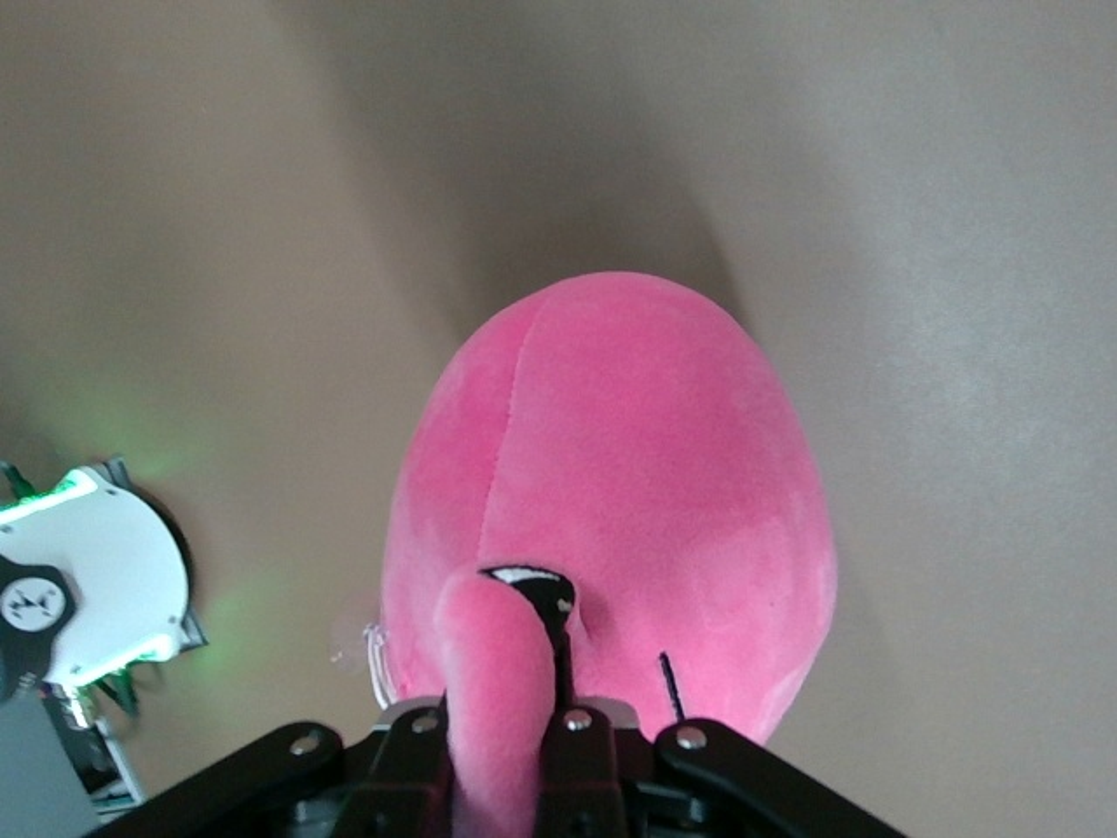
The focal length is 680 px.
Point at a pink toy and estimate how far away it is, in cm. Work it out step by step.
Pixel: (611, 440)
Edge pixels: (382, 621), (808, 454)
Apparent span = √((808 − 382)² + (621 − 454)²) = 458 px
Real span ≈ 13.3 cm
Distance from the camera = focal length × real span / apparent span = 680 × 13.3 / 458 = 19.7 cm
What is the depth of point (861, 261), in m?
0.35
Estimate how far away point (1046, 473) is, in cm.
33.8
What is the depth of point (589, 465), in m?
0.17
